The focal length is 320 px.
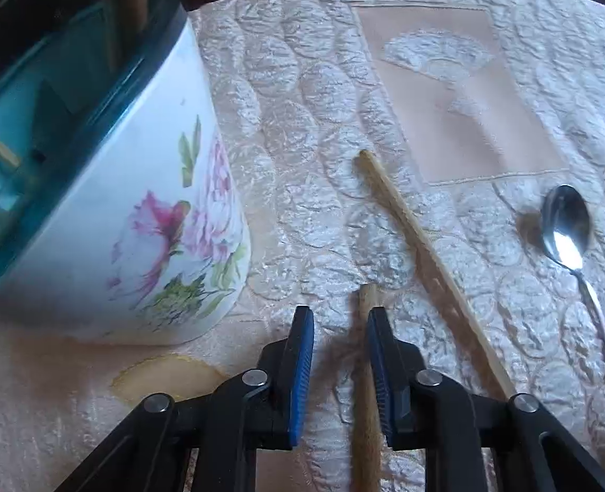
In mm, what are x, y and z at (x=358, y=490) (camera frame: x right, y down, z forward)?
(19, 98, 101)

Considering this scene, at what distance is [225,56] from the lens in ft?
0.568

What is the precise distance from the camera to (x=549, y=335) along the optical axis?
0.110 m

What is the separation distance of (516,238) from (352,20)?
0.532ft

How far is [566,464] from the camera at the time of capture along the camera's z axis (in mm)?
40

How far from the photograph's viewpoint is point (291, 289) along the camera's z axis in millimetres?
142

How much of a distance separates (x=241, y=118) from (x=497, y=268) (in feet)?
0.518

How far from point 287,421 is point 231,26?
0.211 m

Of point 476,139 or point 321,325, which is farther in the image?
point 476,139

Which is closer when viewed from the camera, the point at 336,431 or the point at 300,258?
the point at 336,431

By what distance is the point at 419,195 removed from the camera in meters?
0.148

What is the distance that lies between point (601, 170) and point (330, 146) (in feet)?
0.579

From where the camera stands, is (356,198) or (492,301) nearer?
(492,301)

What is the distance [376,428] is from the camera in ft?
0.365

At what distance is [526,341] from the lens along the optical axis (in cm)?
11.2

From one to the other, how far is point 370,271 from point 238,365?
2.77 inches

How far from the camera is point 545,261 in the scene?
4.88 inches

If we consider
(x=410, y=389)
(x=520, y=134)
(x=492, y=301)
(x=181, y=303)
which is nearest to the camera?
(x=410, y=389)

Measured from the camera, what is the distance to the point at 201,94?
0.073m

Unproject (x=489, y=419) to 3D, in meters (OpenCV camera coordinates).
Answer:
(0.044, 0.043, 0.060)

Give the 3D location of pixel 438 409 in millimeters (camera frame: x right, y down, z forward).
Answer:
(31, 39, 65)

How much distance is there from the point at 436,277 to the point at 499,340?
0.041 metres

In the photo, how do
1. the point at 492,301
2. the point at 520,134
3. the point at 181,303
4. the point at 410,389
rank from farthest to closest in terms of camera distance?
the point at 520,134 → the point at 492,301 → the point at 181,303 → the point at 410,389
